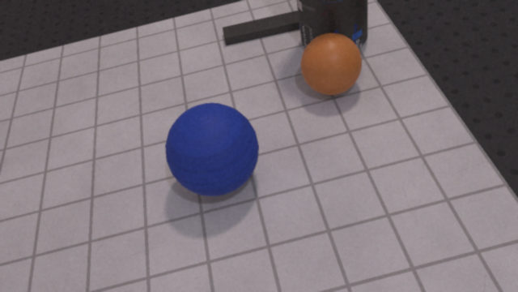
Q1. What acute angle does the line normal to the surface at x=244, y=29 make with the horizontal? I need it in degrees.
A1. 89

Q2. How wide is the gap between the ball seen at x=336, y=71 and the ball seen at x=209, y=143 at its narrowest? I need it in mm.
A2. 61

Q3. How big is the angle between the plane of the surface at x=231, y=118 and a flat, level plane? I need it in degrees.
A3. 36

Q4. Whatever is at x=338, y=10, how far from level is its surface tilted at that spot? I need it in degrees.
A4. 90

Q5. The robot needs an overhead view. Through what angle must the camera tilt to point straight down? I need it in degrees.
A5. 44

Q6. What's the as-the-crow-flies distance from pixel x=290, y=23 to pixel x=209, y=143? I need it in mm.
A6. 184

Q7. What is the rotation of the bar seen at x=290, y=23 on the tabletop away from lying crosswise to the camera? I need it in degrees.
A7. 9

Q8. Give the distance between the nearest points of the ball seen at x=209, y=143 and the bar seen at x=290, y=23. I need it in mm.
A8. 119

